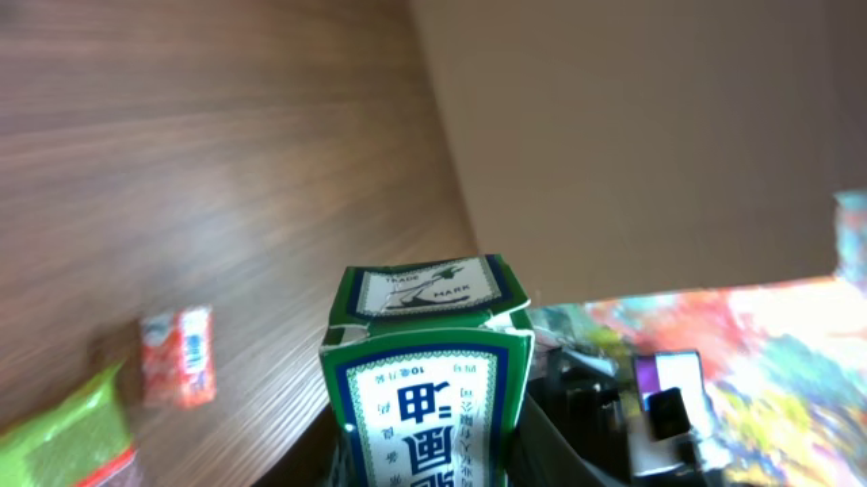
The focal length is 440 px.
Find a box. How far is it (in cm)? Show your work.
Location: (426, 352)
Opposite edges: (326, 384), (527, 367)
Span in pixels = √((527 - 326)² + (384 - 367)²) = 202 px
Real span ≈ 3.1 cm
Distance from the camera = focal length · real span / span in pixels = 440 · 3.1 / 202 = 6.8 cm
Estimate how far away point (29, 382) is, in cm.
28.9
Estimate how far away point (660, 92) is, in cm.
78.1
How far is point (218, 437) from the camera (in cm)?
40.1
